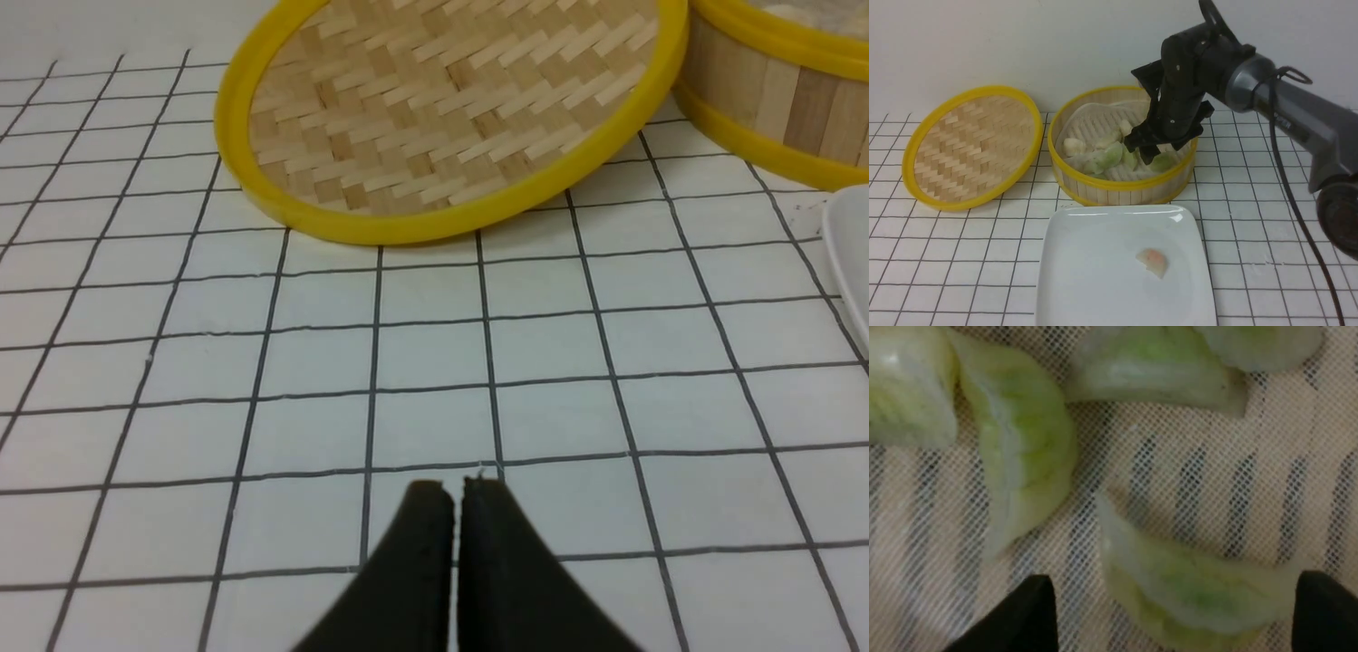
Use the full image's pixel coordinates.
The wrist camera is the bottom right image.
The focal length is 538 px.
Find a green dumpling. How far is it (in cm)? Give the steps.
Location: (1190, 601)
Endpoints: (1100, 556), (1279, 621)
Apparent size = sqrt((1279 - 1100)^2 + (621 - 556)^2) = 190 px
Real size: about 5.2 cm
Depth = focal length * real size / apparent size = 538 * 5.2 / 190 = 14.7 cm
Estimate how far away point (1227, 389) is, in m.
0.135
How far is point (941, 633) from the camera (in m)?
0.142
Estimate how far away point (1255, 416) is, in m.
0.148
